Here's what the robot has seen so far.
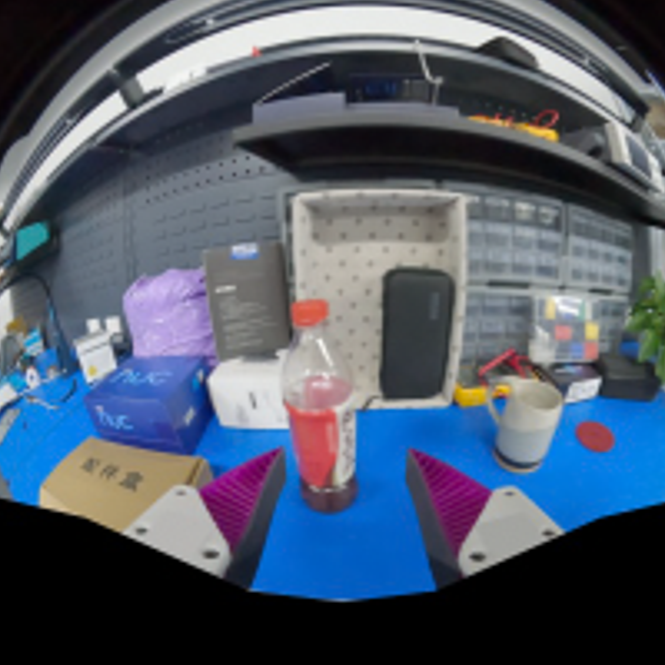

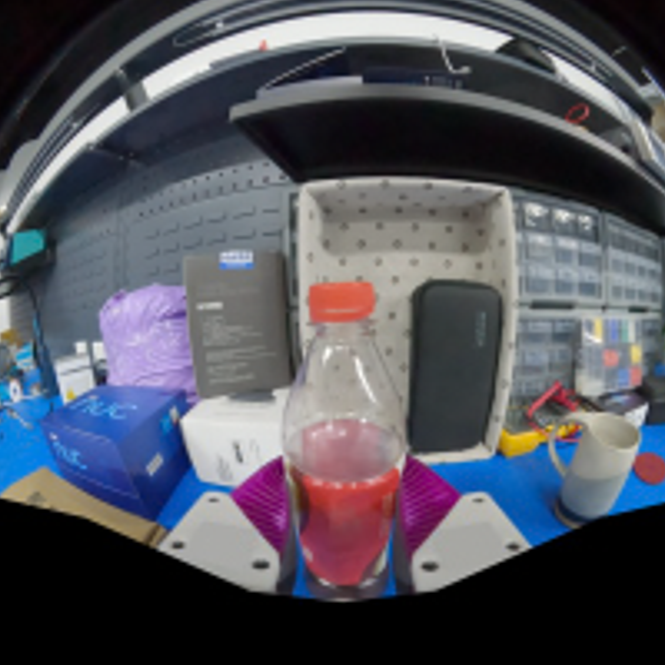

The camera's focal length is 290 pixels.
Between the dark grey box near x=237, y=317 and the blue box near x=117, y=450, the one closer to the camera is the blue box.
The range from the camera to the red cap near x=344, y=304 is 9.6 centimeters.
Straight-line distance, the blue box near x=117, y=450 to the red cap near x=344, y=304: 26.5 centimeters.
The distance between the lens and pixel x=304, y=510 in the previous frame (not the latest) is 28.6 centimeters.
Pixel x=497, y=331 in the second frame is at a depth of 29.5 centimeters.
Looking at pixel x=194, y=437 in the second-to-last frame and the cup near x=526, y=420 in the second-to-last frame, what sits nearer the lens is the cup near x=526, y=420 in the second-to-last frame.
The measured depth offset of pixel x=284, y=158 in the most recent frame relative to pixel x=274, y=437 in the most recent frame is 10.4 centimeters.
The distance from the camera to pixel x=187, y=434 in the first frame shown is 37.7 centimeters.
